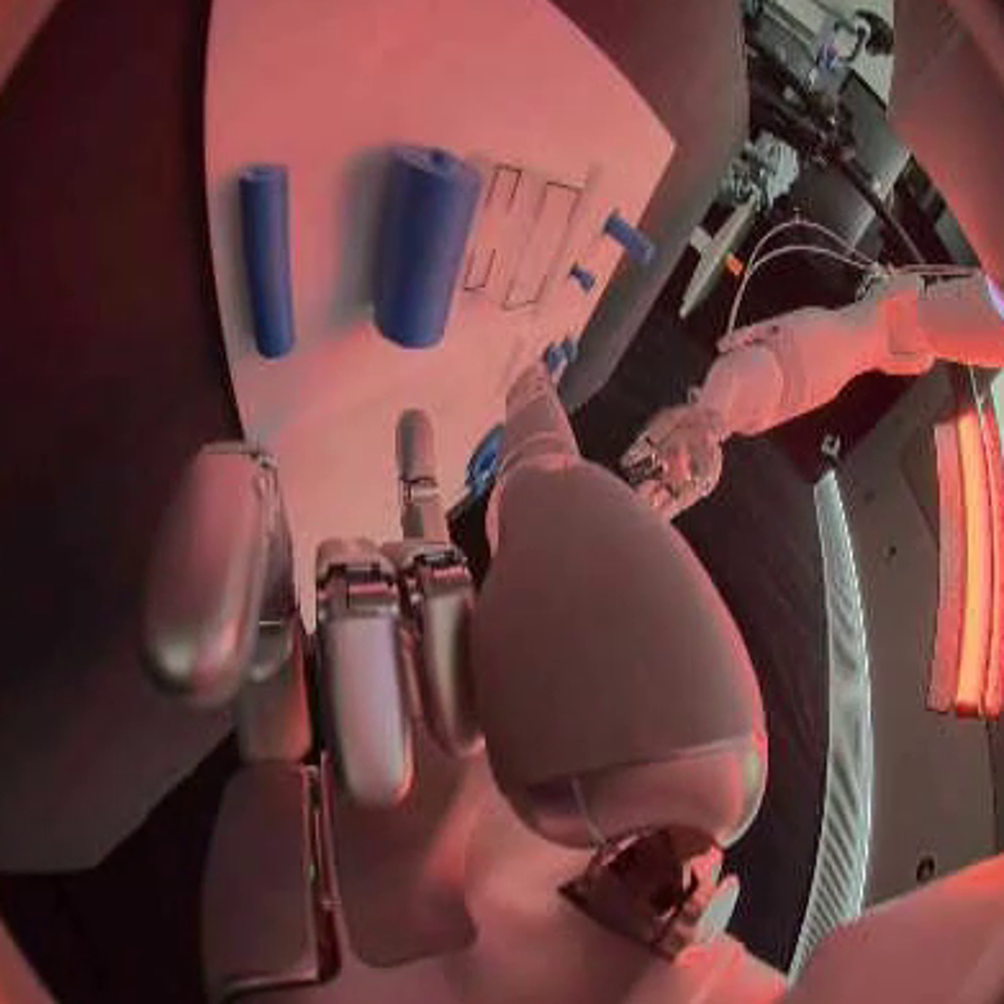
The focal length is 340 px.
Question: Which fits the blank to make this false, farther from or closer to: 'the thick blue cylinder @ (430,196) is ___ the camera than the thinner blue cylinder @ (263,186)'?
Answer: Closer to.

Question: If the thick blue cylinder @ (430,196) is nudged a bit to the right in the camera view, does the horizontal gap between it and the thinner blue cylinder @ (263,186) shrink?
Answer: No.

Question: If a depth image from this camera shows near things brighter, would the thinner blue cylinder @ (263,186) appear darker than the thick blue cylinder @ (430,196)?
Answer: No.

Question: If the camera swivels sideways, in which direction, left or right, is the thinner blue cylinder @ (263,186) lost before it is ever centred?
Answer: Right.

